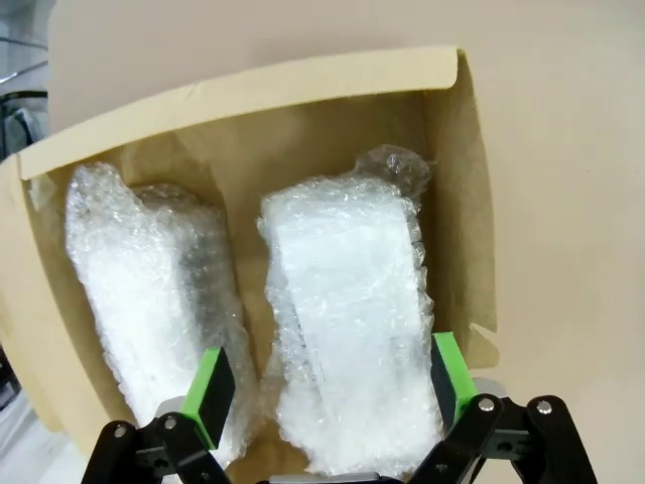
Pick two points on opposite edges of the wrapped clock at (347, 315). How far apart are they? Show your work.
Actual size ~ 6.3 cm
Opposite edges: (276, 320), (432, 311)
Size in pixels = sqrt((432 - 276)**2 + (320 - 311)**2) = 156 px
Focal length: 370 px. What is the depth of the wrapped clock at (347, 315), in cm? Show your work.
Distance = focal length * actual size / size in pixels = 370 * 6.3 / 156 = 14.9 cm
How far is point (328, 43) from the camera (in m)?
0.17
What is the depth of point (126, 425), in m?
0.09
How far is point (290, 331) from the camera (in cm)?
14.4
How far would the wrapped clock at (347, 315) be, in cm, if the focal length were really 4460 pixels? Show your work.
Distance = focal length * actual size / size in pixels = 4460 * 6.3 / 156 = 180.1 cm
